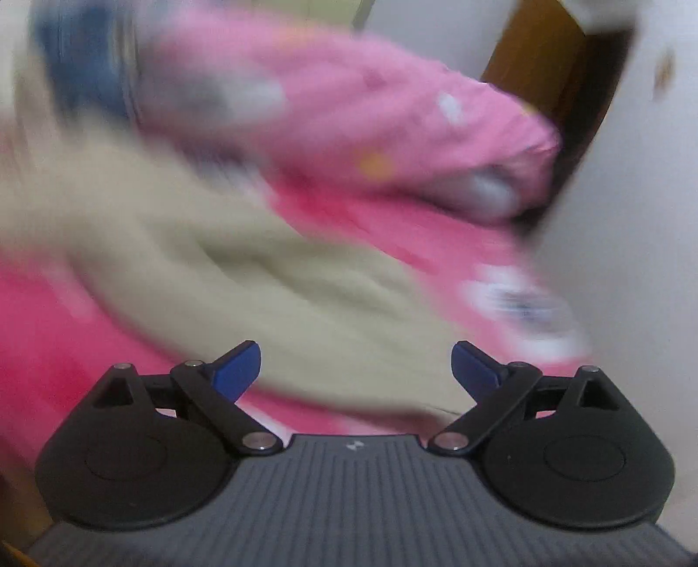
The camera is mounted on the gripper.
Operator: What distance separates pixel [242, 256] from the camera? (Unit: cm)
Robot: 35.3 cm.
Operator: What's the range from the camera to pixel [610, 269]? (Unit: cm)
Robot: That's 121.4 cm.
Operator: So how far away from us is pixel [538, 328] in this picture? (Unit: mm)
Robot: It's roughly 474 mm from the lens.
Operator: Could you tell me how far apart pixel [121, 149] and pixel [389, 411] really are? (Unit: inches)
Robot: About 23.6 in.
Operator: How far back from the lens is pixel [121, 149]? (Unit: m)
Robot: 0.443 m, roughly.
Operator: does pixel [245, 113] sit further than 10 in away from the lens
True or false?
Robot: true
